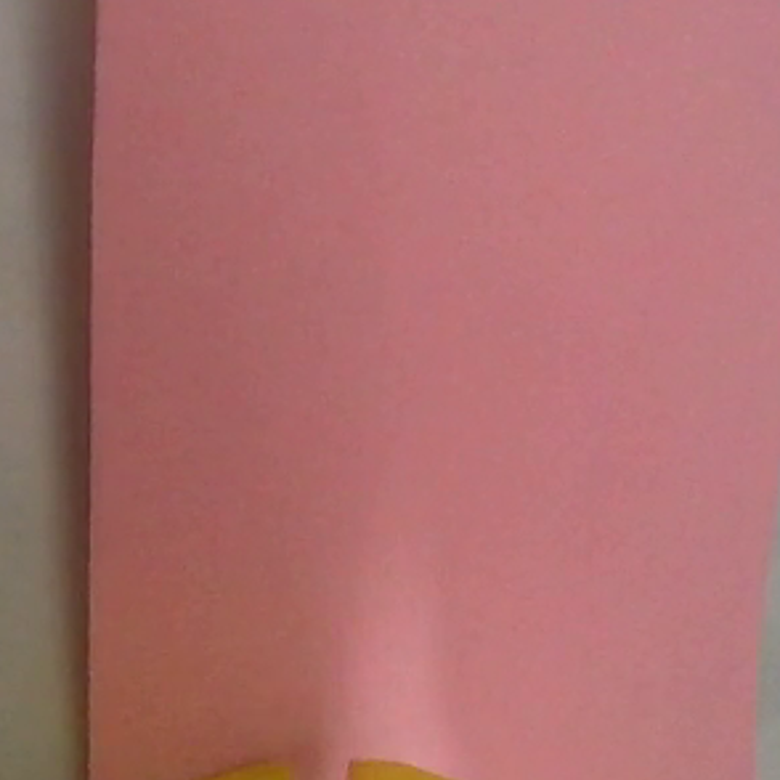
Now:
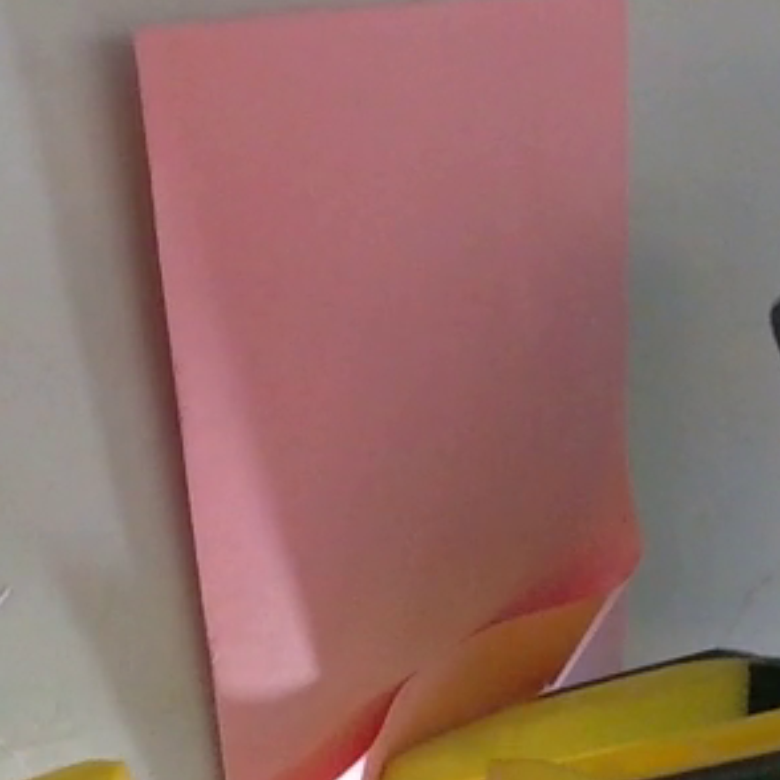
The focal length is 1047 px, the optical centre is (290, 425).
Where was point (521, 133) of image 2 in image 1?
[670, 253]
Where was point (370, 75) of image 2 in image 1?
[460, 189]
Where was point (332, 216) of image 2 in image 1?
[402, 400]
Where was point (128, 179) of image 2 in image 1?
[74, 382]
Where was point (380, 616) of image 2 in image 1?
out of view
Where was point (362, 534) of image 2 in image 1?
out of view
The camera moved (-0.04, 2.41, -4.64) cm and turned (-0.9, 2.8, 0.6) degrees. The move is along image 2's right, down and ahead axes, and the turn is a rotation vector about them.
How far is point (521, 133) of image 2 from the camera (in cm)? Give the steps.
In image 1: (670, 253)
Lens distortion: small
Corrected for the turn = (670, 253) rotated by (0.9, -2.8, -0.6) degrees = (612, 235)
Shift in y = 235 - 133 = 102 px
Pixels from centre = 235 - 425 = -190 px
Depth = (focal length * move down - pixels from centre * move ahead) / shift = (1047 * 2.41 - (-190) * (-4.64)) / 102 = (2523.27 - 881.6) / 102 = 1641.67 / 102 = 16.1 cm
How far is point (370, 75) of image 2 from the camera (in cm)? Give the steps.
In image 1: (460, 189)
Lens distortion: small
Corrected for the turn = (460, 189) rotated by (0.9, -2.8, -0.6) degrees = (406, 172)
Shift in y = 172 - 75 = 97 px
Pixels from centre = 172 - 425 = -253 px
Depth = (focal length * move down - pixels from centre * move ahead) / shift = (1047 * 2.41 - (-253) * (-4.64)) / 97 = (2523.27 - 1173.92) / 97 = 1349.35 / 97 = 13.9 cm
